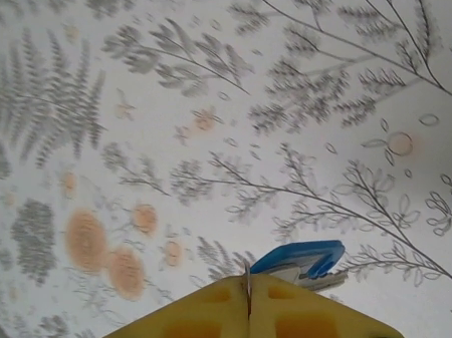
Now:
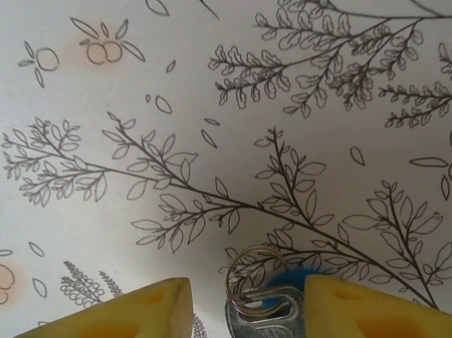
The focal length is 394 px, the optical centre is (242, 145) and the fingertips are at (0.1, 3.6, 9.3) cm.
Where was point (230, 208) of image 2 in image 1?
[271, 192]
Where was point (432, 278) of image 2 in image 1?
[401, 222]
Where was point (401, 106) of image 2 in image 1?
[347, 114]
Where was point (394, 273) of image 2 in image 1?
[374, 222]
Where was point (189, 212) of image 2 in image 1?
[251, 198]
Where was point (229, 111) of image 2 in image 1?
[262, 138]
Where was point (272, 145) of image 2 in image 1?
[285, 152]
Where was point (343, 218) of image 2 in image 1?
[332, 188]
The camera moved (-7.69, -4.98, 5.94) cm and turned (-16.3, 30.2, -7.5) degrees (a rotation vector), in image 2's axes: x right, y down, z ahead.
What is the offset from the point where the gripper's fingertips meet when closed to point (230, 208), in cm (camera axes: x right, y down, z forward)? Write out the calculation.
In image 1: (271, 192)
Lens distortion: small
Without the rotation = (271, 192) rotated by (16.3, -30.2, 7.5) degrees = (49, 64)
Shift in x = 49 − 230 = -181 px
Pixels from centre = 49 − 242 = -193 px
Depth = (focal length × move right − pixels from centre × move ahead) / shift = (394 × (-7.69) − (-193) × 5.94) / (-181) = (-3029.86 − (-1146.42)) / (-181) = -1883.44 / (-181) = 10.4 cm
Right of the camera = (x − centre x) × depth / focal length = (230 − 242) × 10.4 / 394 = -0.3 cm
Down from the camera = (y − centre y) × depth / focal length = (208 − 145) × 10.4 / 394 = 1.7 cm
From the fingertips = (right, down, depth) − fingertips = (-0.3, 1.7, 10.4) − (0.1, 3.6, 9.3) = (-0.4, -1.9, 1.1) cm
Would closing now pinch that exact spot? no
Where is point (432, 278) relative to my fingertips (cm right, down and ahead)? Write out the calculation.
In image 1: (401, 222)
Lens distortion: small
Without the rotation = (401, 222) rotated by (16.3, -30.2, 7.5) degrees = (180, 111)
Shift in x = 180 − 432 = -252 px
Pixels from centre = 180 − 242 = -62 px
Depth = (focal length × move right − pixels from centre × move ahead) / shift = (394 × (-7.69) − (-62) × 5.94) / (-252) = (-3029.86 − (-368.28)) / (-252) = -2661.58 / (-252) = 10.6 cm
Right of the camera = (x − centre x) × depth / focal length = (432 − 242) × 10.6 / 394 = 5.1 cm
Down from the camera = (y − centre y) × depth / focal length = (278 − 145) × 10.6 / 394 = 3.6 cm
From the fingertips = (right, down, depth) − fingertips = (5.1, 3.6, 10.6) − (0.1, 3.6, 9.3) = (5.0, 0.0, 1.3) cm
Would closing now pinch that exact spot? no
